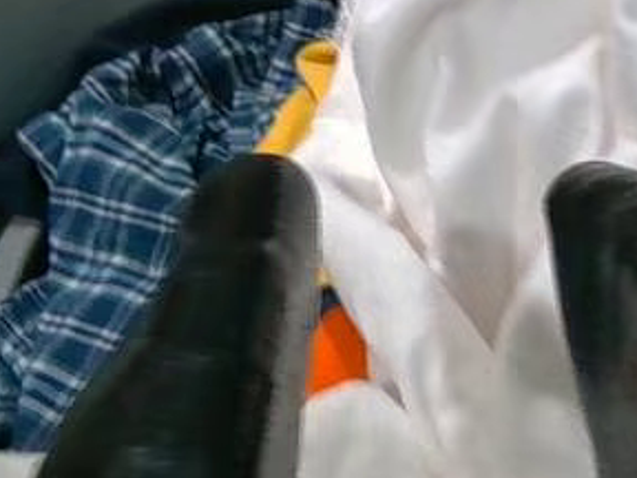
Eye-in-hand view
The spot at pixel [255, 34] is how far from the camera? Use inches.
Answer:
Around 14.7 in.
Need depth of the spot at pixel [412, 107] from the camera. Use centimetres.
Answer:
Around 18.0 cm.
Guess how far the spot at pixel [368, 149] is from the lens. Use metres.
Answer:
Around 0.204 m.
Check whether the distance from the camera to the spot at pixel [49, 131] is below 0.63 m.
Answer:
Yes.
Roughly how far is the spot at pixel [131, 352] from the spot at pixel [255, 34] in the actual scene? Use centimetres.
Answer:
Around 31.9 cm.
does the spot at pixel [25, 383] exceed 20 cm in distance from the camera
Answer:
Yes.
